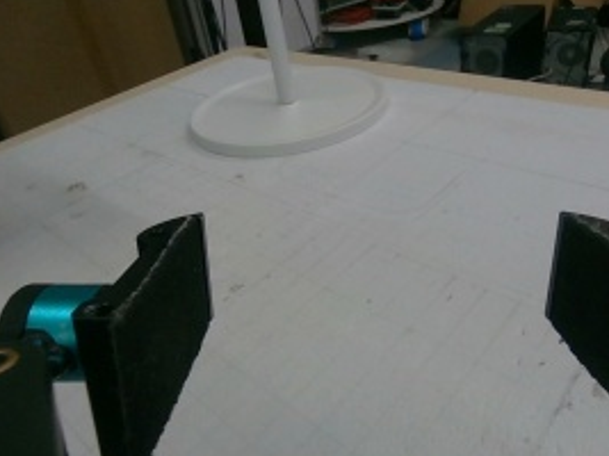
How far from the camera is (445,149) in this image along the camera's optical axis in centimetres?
41.0

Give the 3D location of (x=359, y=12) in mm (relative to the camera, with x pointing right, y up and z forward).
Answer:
(323, 1265, 2882)

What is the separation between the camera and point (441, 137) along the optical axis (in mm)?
429

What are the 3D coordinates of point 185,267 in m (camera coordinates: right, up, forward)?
(-0.021, -0.007, 0.089)

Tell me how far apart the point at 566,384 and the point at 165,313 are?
0.671 feet

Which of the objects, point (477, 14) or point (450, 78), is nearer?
point (450, 78)

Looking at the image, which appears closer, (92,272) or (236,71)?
(92,272)

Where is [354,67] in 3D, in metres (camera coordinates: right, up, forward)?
(0.064, 0.202, 0.620)

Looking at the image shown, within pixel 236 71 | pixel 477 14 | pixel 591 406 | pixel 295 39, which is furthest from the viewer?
pixel 477 14

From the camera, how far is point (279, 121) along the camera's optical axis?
0.486 m

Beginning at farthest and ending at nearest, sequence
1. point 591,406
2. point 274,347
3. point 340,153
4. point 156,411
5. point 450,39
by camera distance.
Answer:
point 450,39, point 340,153, point 274,347, point 591,406, point 156,411

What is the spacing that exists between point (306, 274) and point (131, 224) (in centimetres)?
16.3

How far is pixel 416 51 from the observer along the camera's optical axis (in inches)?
104.32

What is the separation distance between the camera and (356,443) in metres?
0.213

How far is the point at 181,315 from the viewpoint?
0.086 metres

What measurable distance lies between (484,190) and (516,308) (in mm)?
118

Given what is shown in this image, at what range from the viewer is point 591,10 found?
1673mm

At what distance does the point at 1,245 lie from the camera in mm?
399

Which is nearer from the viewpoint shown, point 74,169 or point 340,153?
point 340,153

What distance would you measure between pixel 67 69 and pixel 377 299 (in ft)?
5.646

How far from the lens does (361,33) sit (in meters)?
2.920

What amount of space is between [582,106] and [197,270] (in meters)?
0.453

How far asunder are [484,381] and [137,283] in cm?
19.7
